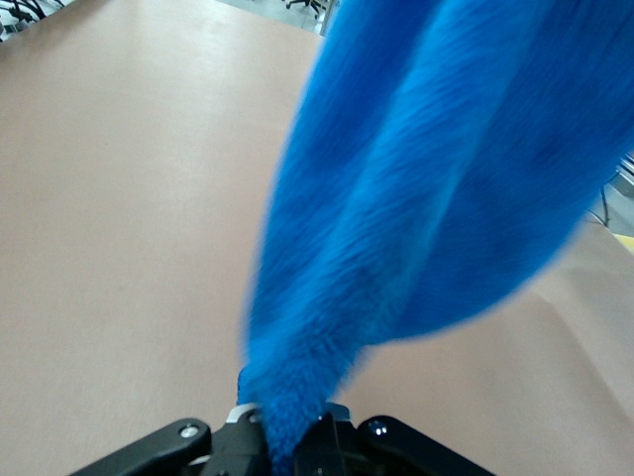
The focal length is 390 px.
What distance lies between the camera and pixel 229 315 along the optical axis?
381 mm

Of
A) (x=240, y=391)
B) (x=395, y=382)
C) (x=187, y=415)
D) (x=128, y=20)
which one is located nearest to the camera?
(x=240, y=391)

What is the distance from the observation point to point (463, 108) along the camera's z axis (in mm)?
118

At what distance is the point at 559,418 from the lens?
408mm

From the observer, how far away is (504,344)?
1.533 feet

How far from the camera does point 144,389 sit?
0.305 m

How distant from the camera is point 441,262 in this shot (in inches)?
5.69

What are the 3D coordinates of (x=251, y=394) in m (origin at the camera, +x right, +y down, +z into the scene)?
(-0.023, 0.050, 0.126)

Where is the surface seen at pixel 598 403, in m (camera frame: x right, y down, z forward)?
(0.325, 0.187, 0.443)

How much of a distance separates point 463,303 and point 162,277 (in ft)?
1.050

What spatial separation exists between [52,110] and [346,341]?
2.005 ft

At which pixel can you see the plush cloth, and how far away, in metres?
(446, 197), 0.133 metres

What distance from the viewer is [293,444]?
0.360 feet

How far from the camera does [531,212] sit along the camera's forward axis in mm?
143

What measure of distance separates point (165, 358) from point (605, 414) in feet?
1.571

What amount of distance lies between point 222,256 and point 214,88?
45.9 centimetres

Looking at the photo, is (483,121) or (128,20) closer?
(483,121)

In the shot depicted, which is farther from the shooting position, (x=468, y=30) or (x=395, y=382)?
(x=395, y=382)
